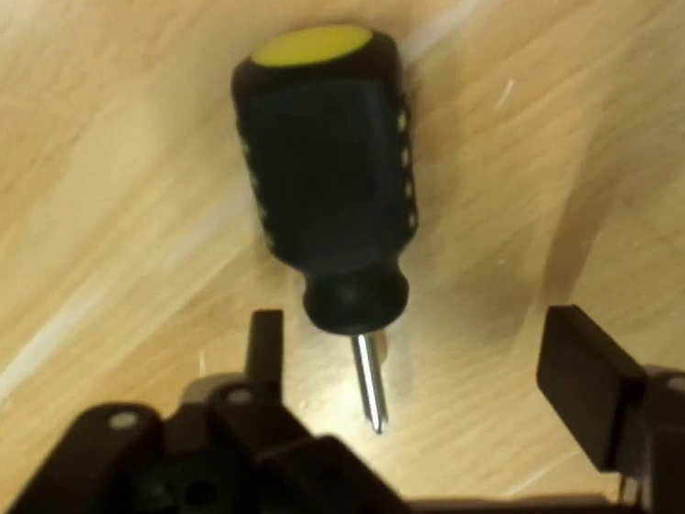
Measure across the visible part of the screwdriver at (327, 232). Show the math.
True size ≈ 3.8 cm
Endpoints: (267, 243), (418, 217)
Size in pixels = sqrt((418 - 267)^2 + (243 - 217)^2) = 153 px
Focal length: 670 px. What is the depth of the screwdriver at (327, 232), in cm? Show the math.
Distance = focal length * true size / size in pixels = 670 * 3.8 / 153 = 16.6 cm
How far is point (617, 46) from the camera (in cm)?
16.7
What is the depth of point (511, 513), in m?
0.093
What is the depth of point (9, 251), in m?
0.208
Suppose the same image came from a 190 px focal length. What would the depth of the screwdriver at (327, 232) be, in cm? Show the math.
Distance = focal length * true size / size in pixels = 190 * 3.8 / 153 = 4.7 cm
